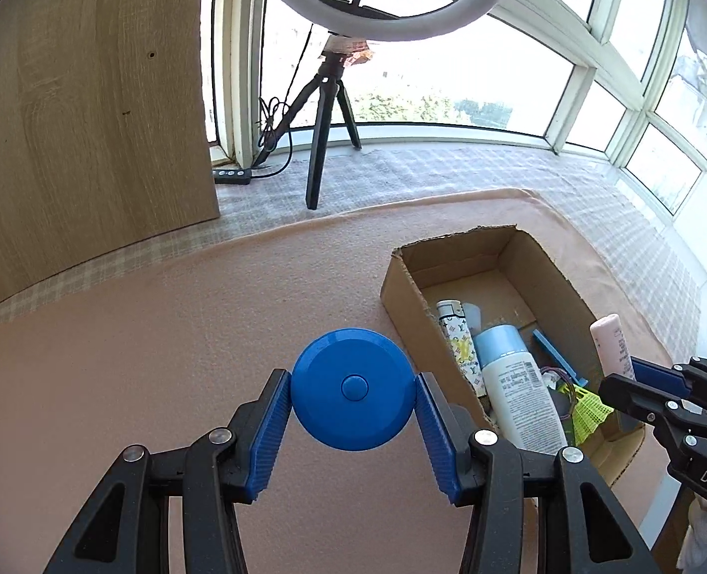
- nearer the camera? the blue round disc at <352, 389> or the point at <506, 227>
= blue round disc at <352, 389>
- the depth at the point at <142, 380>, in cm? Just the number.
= 20.5
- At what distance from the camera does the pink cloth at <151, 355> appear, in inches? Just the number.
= 8.7
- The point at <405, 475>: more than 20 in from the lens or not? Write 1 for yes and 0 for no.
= 0
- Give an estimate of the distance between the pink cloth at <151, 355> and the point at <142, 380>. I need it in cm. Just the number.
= 2.5
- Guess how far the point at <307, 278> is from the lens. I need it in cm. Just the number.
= 29.6
